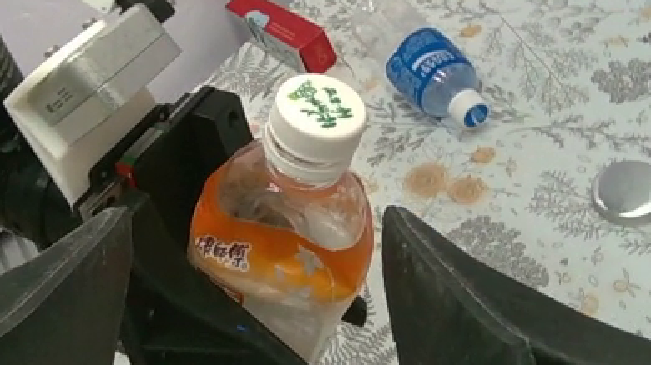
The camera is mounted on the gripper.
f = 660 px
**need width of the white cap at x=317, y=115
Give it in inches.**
Close to 1.1 inches.

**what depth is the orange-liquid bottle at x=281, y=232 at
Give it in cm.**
Approximately 23.2 centimetres.

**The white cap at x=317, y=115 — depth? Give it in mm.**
About 200 millimetres.

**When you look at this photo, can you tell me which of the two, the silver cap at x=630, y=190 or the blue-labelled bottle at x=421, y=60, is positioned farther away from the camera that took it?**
The blue-labelled bottle is deeper.

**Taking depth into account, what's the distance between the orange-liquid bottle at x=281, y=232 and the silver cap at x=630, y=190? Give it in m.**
About 0.371 metres, straight-line.

